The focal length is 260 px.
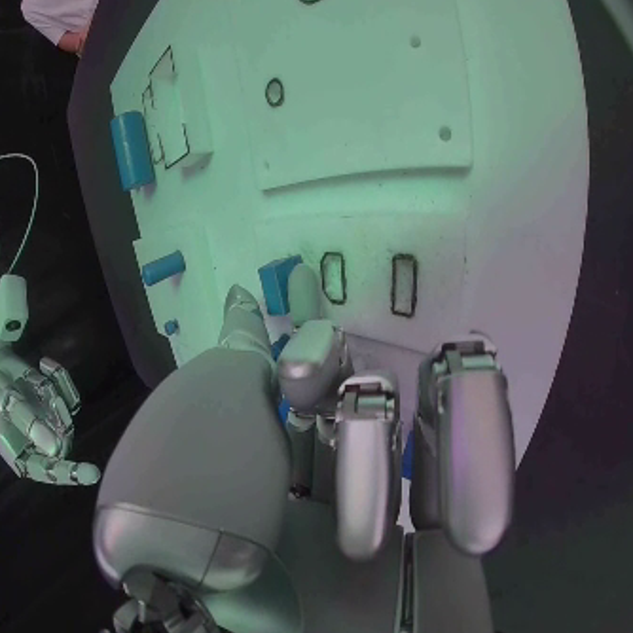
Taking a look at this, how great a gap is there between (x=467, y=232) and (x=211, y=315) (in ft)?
0.640

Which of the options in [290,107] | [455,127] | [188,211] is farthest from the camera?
[188,211]

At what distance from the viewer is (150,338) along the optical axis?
0.352 m

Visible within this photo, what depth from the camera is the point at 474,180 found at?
0.094 meters

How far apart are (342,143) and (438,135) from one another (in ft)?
0.140

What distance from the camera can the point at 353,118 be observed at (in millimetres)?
104

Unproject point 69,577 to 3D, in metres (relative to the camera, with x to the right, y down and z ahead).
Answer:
(-0.629, 0.552, 0.311)

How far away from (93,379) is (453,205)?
118.3 cm

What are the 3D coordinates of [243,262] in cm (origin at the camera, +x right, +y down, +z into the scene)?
(-5.1, -3.2, 17.8)

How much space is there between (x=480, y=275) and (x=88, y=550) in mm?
904

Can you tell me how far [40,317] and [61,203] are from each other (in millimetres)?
350

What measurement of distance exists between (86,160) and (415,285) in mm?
538

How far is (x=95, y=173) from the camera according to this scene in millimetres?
299

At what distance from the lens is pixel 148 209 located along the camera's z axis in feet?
0.743

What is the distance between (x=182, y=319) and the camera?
0.242 meters

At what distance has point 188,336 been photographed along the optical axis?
24.6 centimetres

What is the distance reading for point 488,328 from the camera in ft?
0.355

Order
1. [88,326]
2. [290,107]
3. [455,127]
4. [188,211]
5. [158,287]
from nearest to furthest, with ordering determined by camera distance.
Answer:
1. [455,127]
2. [290,107]
3. [188,211]
4. [158,287]
5. [88,326]

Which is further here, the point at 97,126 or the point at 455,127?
the point at 97,126

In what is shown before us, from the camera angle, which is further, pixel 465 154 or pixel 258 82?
pixel 258 82

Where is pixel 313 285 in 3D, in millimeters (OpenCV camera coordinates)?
(-1, -13, 137)

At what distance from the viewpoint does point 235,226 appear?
171 mm

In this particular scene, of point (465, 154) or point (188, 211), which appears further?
point (188, 211)
